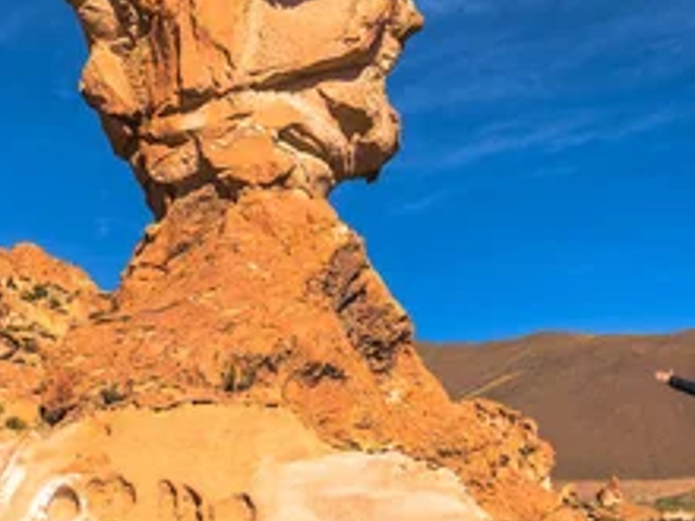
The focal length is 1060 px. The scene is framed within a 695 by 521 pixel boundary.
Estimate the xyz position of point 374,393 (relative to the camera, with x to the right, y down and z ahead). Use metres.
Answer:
(0.32, 1.64, 13.19)

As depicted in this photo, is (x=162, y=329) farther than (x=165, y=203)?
No

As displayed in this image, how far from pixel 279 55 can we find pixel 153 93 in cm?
203

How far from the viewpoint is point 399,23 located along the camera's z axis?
52.8ft

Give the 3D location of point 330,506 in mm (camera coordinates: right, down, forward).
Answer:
(-195, 2548, 10975)

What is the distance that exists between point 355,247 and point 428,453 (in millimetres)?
3152

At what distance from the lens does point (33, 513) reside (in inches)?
424

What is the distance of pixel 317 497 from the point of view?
11.0 metres

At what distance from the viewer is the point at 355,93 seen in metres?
15.3

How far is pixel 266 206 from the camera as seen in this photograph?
556 inches

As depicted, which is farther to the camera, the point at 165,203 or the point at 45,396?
the point at 165,203

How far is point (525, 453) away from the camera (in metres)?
16.4

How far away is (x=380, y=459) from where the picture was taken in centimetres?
1144

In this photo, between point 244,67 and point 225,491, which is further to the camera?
point 244,67

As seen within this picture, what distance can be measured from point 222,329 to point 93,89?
5214 mm

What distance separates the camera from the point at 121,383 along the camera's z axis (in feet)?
39.9

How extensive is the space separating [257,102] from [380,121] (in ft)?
7.05

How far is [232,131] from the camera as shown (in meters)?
14.5

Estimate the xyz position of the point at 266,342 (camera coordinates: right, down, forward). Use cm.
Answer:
(-97, 97, 1256)

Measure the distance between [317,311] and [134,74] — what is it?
509 cm

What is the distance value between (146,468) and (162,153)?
5460 millimetres
